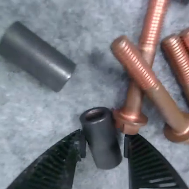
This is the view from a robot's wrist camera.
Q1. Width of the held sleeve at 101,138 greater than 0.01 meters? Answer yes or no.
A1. Yes

